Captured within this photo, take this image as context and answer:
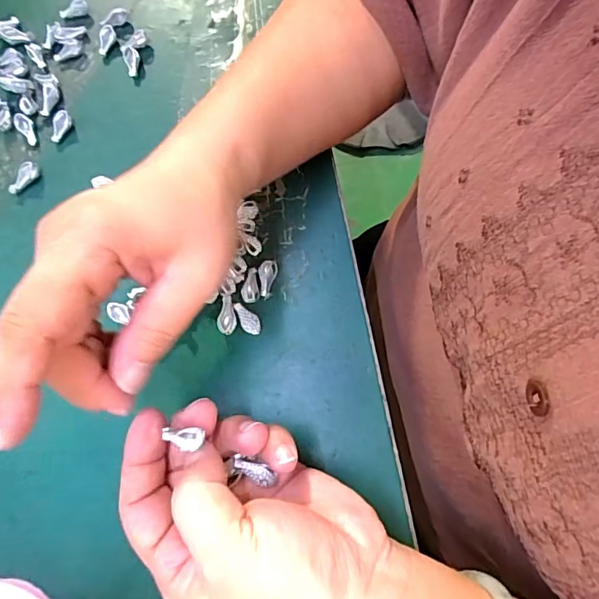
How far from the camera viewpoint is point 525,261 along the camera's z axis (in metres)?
0.17

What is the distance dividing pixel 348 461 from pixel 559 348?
134 millimetres

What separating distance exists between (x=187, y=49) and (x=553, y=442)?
12.84 inches

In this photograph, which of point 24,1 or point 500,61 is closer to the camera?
point 500,61

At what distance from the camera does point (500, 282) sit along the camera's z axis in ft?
0.61

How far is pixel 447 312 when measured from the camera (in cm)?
22.5

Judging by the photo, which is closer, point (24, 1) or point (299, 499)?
point (299, 499)

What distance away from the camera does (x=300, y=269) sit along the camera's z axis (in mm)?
286

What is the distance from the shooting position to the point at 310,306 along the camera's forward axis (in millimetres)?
281

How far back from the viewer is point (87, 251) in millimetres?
170

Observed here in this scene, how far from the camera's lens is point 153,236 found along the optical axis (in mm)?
183

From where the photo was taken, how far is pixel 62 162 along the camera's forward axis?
12.55 inches

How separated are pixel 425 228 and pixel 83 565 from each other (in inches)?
9.46

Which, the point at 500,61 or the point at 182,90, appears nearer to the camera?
the point at 500,61

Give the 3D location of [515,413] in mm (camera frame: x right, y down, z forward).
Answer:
(84, 44, 185)

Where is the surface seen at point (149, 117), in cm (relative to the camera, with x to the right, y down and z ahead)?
(-10.0, -12.3, 32.1)

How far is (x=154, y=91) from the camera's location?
1.065 feet

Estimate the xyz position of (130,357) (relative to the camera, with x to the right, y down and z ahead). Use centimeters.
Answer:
(-6.6, 2.2, 19.6)

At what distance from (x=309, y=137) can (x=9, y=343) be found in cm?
17.0

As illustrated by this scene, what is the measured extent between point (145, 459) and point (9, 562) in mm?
115

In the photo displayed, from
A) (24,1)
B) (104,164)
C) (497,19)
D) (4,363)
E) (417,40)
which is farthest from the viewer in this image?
(24,1)

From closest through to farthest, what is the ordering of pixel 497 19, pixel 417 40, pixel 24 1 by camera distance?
1. pixel 497 19
2. pixel 417 40
3. pixel 24 1

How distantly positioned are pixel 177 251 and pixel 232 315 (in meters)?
0.09
